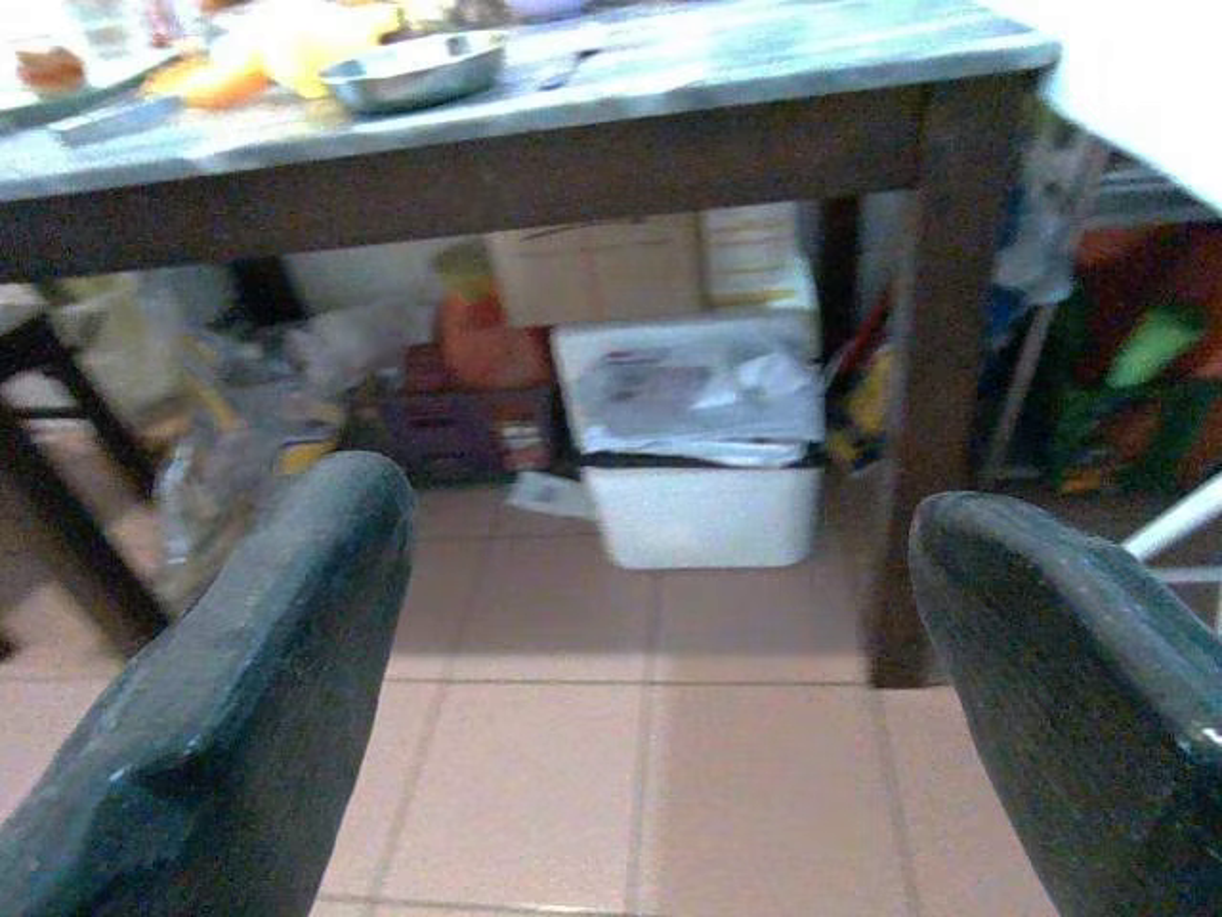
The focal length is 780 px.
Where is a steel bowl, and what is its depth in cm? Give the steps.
Position in the image: (411, 71)
Edges: (330, 91), (502, 57)
Size in pixels = √((502 − 330)² + (91 − 57)²) = 175 px
True size ≈ 12.9 cm
Distance = focal length × true size ÷ size in pixels = 780 × 12.9 ÷ 175 = 57.5 cm
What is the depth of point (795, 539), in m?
1.06
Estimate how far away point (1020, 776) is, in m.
0.08
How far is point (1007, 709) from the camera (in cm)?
8.1
